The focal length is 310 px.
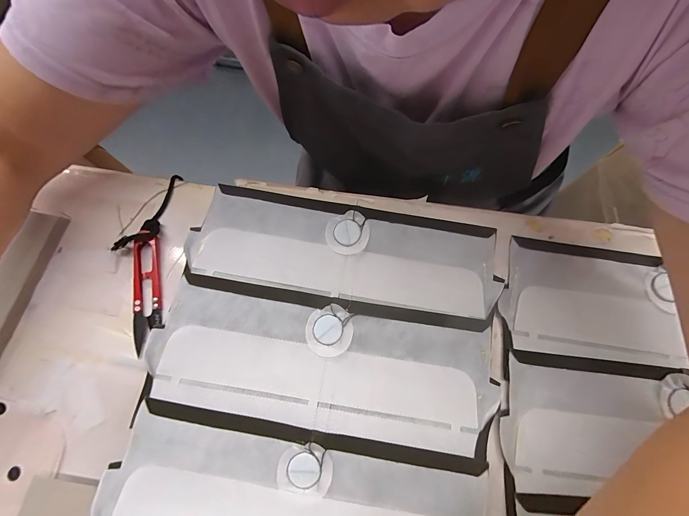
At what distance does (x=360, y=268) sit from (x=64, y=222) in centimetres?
26.9

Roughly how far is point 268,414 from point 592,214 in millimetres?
535

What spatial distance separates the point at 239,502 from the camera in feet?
0.644

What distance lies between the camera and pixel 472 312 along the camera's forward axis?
0.760ft

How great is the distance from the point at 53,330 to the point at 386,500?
28.6 centimetres

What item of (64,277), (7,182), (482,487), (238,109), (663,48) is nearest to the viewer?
(663,48)

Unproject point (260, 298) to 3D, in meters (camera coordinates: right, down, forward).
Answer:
(-0.063, 0.031, 0.233)

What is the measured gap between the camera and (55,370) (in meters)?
0.245

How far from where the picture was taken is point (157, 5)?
0.204 meters

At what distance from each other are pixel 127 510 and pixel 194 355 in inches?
3.79

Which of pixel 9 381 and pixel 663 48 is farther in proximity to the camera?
pixel 9 381

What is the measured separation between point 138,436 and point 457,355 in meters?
0.224

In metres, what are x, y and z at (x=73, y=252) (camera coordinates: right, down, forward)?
(-0.239, -0.004, 0.275)

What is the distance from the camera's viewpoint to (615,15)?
14.9cm

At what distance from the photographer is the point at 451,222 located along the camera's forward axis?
0.255m

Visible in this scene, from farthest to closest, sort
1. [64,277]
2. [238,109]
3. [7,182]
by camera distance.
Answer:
1. [238,109]
2. [64,277]
3. [7,182]

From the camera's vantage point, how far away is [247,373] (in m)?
0.221

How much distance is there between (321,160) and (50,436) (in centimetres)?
33.0

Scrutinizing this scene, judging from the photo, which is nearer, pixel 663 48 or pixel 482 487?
pixel 663 48

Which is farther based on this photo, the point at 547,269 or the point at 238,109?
the point at 238,109

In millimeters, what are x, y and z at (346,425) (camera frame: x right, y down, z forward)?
(2, 114, 212)

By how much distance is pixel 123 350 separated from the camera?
24.9 cm

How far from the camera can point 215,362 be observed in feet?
0.727
